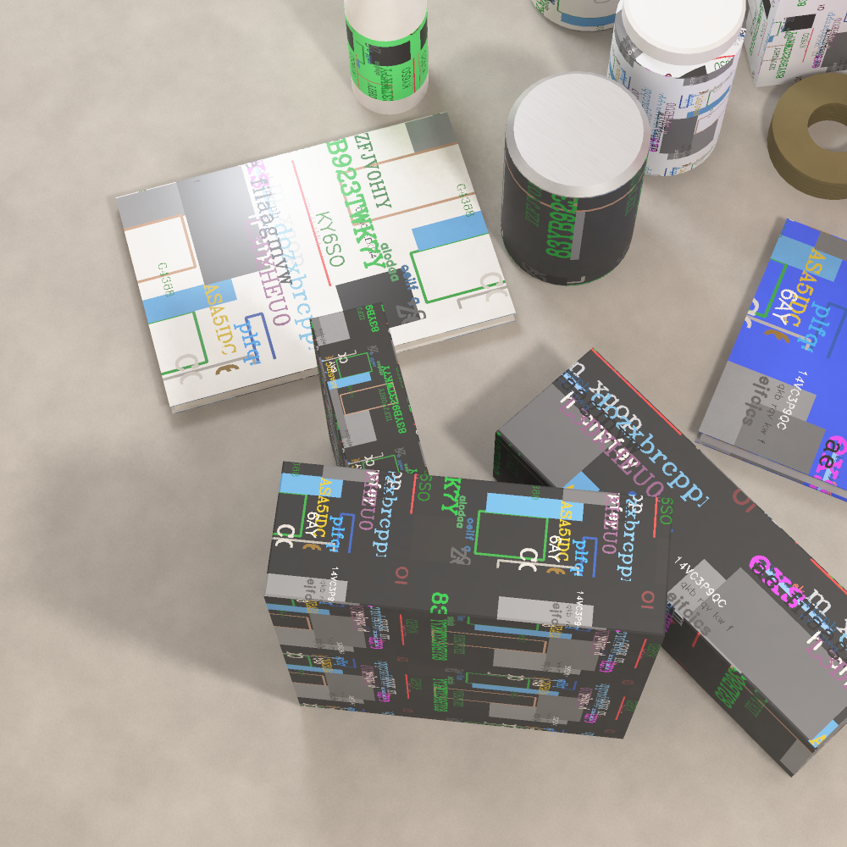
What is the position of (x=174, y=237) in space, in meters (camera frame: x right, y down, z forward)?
(-0.139, -0.104, 1.034)

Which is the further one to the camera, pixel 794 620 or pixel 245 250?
pixel 245 250

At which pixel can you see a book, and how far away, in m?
[310,257], 1.029 m

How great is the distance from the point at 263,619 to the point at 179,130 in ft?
0.979

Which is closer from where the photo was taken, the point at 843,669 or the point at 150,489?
the point at 843,669

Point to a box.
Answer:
[467,597]

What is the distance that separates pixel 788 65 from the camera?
1.059 metres

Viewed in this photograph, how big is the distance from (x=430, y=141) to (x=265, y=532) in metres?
0.246

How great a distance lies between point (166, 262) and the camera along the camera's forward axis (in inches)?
40.50

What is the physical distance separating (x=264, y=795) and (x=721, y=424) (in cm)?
30.6

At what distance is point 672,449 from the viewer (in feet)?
3.031

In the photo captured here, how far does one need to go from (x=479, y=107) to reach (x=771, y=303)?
20.7cm

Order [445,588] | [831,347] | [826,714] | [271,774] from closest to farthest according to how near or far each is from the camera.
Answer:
[445,588] < [826,714] < [271,774] < [831,347]

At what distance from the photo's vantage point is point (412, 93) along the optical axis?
41.80 inches

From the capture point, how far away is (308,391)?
101.1cm

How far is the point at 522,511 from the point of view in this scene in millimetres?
774

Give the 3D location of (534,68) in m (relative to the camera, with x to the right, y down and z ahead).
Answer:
(0.065, -0.208, 1.085)

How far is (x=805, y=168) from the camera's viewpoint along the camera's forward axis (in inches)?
40.78

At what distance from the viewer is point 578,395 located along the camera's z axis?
0.936 m
